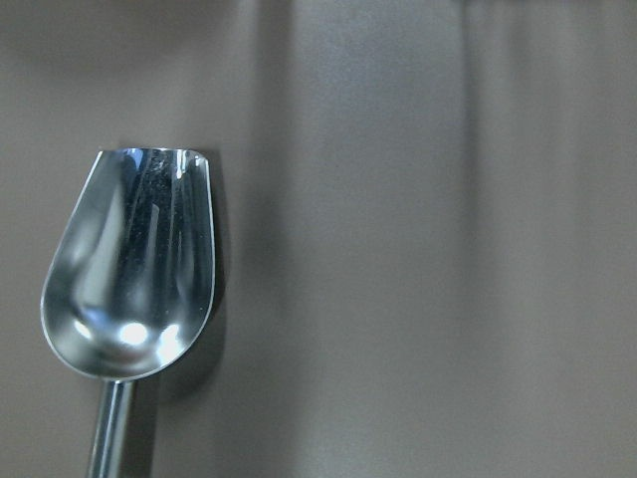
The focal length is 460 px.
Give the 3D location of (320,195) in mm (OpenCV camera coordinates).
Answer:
(1, -27, 301)

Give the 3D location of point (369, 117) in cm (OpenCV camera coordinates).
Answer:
(3.3, -8.0, 30.5)

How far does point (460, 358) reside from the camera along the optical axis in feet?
0.95

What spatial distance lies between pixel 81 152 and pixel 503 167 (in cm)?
28.0

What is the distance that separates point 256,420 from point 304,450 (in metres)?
0.04

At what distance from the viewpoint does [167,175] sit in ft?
0.95

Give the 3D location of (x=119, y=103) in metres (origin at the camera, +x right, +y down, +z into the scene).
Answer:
(-0.135, -0.091, 0.311)

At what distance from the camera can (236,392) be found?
291mm

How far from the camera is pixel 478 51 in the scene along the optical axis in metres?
0.31

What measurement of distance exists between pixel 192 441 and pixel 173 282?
102mm

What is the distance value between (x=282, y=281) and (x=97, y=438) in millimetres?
135

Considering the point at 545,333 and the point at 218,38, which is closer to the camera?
the point at 545,333

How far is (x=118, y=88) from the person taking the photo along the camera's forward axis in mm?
312

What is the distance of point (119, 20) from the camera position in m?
0.32

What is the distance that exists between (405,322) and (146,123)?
0.706 feet

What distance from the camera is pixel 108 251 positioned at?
27.4 cm

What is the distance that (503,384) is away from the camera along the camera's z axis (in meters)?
0.29

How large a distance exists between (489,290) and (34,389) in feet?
0.98

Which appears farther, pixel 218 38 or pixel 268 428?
pixel 218 38

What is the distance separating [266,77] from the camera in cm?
31.0
